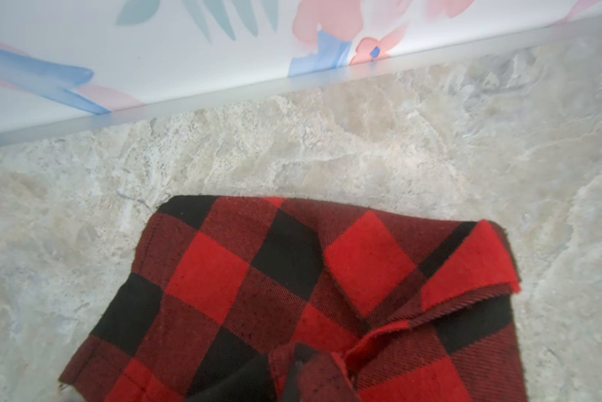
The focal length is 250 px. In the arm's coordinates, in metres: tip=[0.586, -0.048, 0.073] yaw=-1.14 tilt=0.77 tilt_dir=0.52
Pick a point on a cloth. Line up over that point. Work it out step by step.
Cloth: pixel (263, 284)
Going straight down, the gripper lands at: (312, 352)
Error right in the image ≈ -0.025 m
Error up in the image ≈ 0.035 m
Image right, in the arm's axes = (cos(yaw), sin(yaw)) = (cos(-1.14), sin(-1.14)) = (0.418, -0.909)
Image up, in the arm's axes = (-sin(yaw), cos(yaw)) = (0.909, 0.418)
Move = error right · image right + error up · image up = -0.025 · (0.418, -0.909) + 0.035 · (0.909, 0.418) = (0.021, 0.037) m
New position = tip + move = (0.586, -0.048) + (0.021, 0.037) = (0.607, -0.011) m
Distance to move = √(0.021² + 0.037²) = 0.043 m
Lined up to begin with (within 0.02 m)? 0.043 ≥ 0.02, so no
